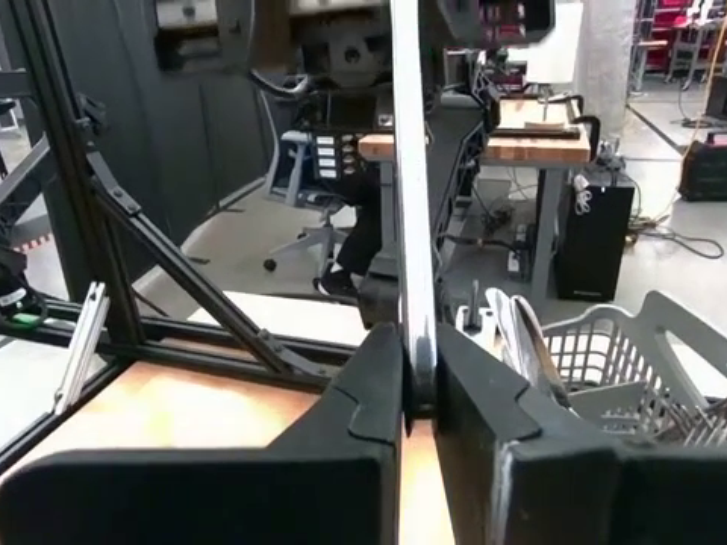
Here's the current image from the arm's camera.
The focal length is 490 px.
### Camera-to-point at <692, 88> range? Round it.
Approx. 475 cm

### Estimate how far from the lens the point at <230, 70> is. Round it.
Approx. 22 cm

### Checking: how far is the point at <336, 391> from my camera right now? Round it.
Approx. 7 cm

